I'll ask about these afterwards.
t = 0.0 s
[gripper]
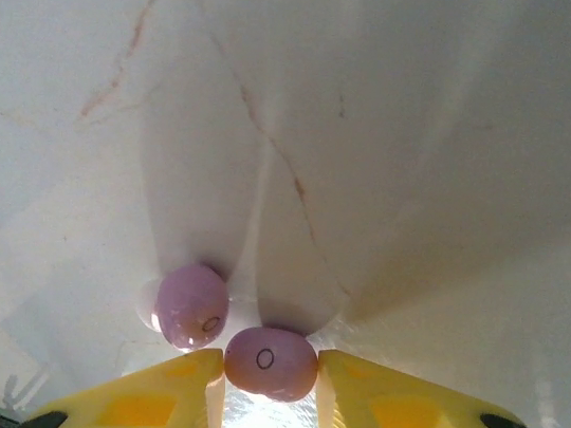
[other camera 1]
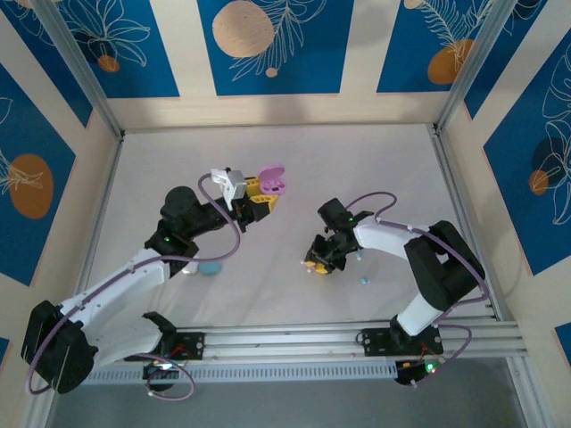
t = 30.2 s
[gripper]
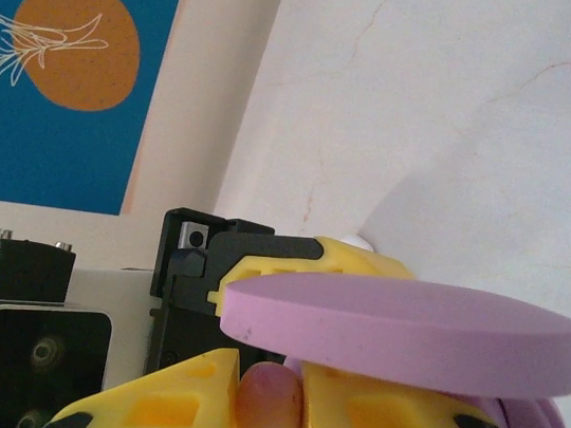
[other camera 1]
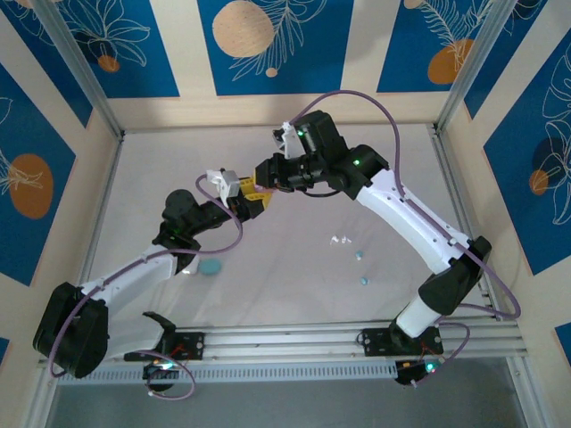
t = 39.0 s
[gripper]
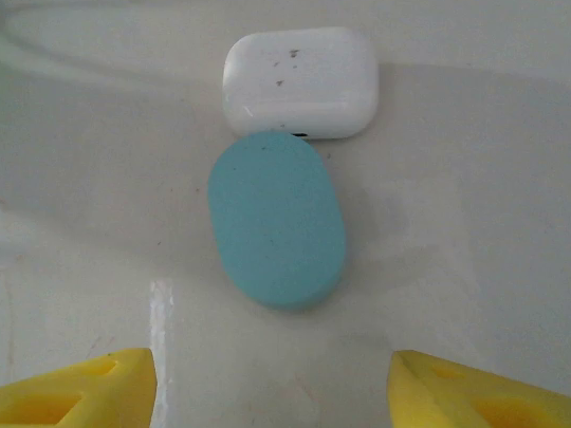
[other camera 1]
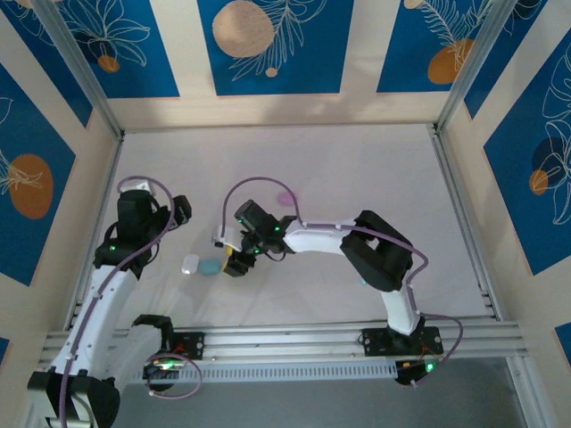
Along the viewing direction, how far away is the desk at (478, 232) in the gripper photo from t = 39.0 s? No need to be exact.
Depth: 0.14 m.
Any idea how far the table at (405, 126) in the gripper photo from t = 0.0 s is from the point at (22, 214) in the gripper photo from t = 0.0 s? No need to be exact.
Roughly 0.11 m in a straight line.
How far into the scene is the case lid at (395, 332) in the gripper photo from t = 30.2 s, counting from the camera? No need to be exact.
It's 0.05 m away.
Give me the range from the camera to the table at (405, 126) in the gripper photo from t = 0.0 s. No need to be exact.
About 0.05 m from the camera.
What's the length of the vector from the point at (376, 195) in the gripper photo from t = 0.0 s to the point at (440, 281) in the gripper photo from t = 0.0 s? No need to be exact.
I'd say 0.02 m.
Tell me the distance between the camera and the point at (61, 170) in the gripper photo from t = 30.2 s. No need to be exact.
Looks like 0.57 m.
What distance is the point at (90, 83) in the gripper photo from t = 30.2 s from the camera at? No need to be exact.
I'd estimate 0.56 m.
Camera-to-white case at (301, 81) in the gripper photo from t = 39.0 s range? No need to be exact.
The white case at (301, 81) in the gripper photo from t = 39.0 s sits about 0.15 m away.
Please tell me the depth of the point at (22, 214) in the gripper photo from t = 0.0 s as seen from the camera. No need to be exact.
0.11 m or so.
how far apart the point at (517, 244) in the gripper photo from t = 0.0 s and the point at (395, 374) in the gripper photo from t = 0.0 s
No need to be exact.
Straight line: 0.03 m.
